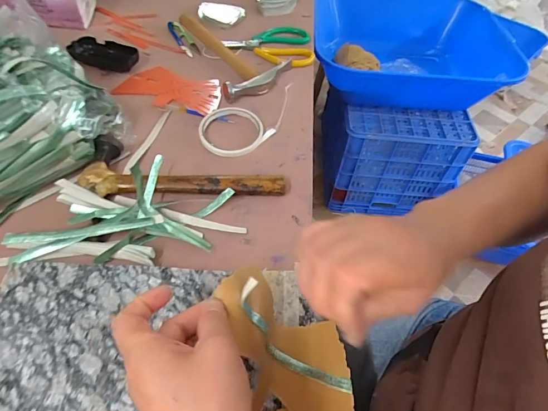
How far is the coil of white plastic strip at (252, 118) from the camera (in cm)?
51.5
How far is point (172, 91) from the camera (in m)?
0.542
